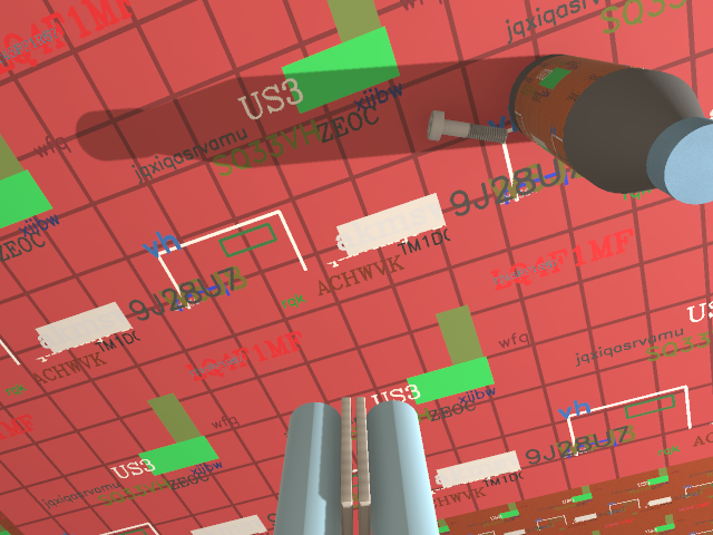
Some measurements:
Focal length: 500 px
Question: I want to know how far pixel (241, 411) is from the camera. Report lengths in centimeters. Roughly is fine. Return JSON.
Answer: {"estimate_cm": 46}

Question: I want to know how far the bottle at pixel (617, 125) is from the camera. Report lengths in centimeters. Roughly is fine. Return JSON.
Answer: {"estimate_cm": 21}

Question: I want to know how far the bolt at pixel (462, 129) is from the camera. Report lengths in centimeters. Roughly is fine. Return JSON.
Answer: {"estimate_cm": 33}

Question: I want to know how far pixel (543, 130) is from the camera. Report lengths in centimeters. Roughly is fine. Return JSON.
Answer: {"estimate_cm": 28}

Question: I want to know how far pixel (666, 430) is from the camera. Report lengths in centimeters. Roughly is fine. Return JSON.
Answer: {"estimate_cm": 46}

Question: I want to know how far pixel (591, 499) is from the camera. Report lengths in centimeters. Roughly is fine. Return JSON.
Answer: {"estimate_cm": 164}

